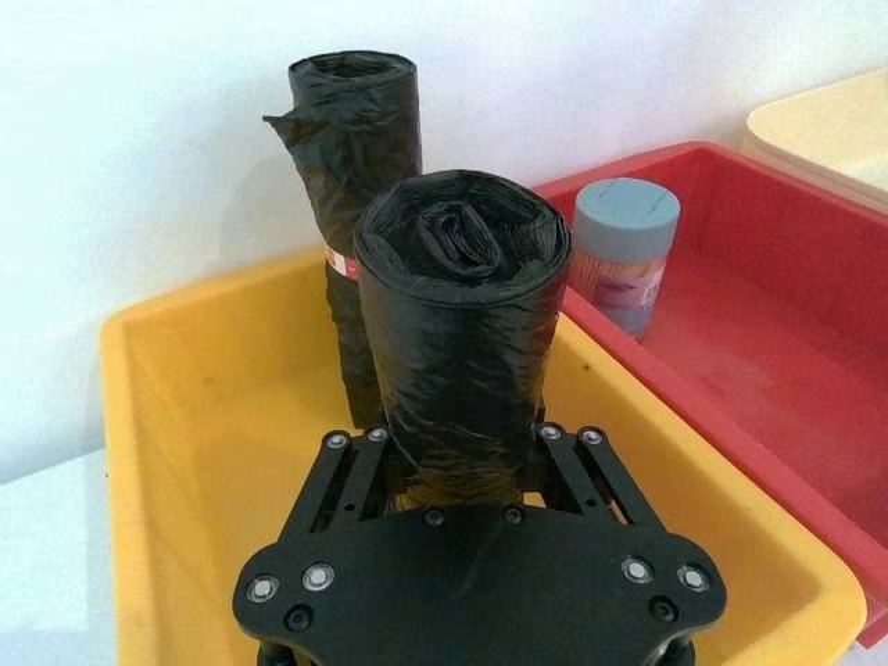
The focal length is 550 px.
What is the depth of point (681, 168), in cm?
34.3
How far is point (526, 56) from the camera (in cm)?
27.5
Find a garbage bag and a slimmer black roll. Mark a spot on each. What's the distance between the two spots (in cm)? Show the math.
Garbage bag: pixel (466, 321), depth ≈ 10.4 cm
Slimmer black roll: pixel (355, 154), depth ≈ 19.0 cm
Gap across the image ≈ 7.0 cm
Depth gap = 19.0 − 10.4 = 8.6 cm
Straight-line distance = √(gap across the image² + depth gap²) = √(7.0² + 8.6²) = 11.1 cm
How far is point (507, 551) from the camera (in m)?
0.11
